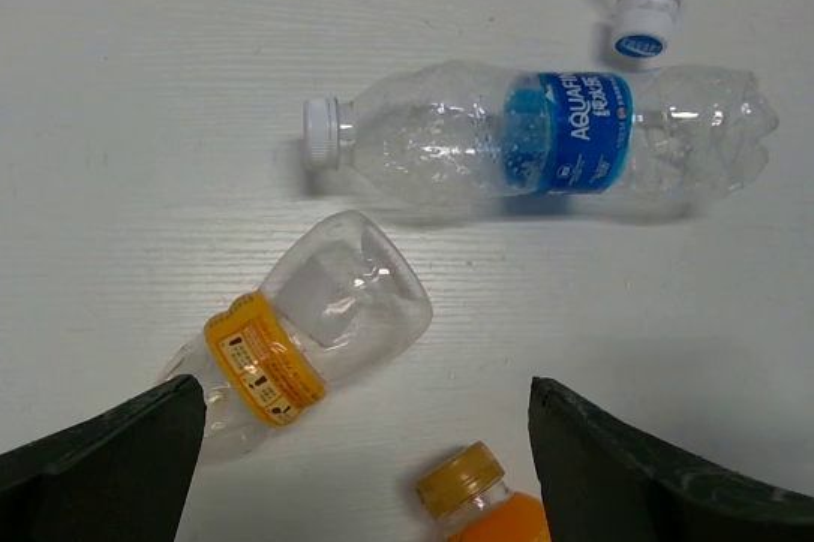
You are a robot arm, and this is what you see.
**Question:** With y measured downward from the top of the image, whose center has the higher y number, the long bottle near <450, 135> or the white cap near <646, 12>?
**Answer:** The long bottle.

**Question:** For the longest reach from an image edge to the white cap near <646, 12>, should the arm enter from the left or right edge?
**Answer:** Left.

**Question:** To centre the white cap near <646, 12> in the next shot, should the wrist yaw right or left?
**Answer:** Right.

